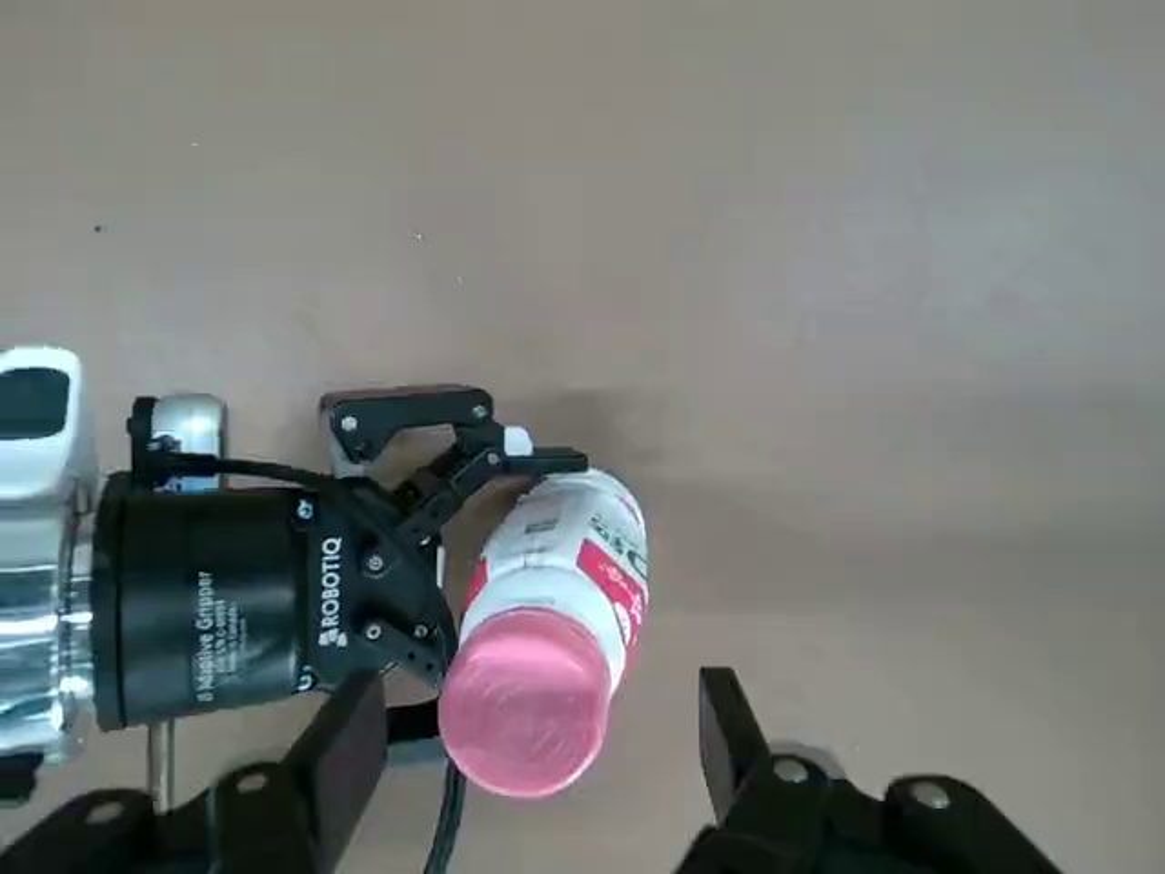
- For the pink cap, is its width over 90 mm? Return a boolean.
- false
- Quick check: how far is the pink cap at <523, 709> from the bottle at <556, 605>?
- Around 29 mm, point to point.
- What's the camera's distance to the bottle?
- Roughly 180 mm.
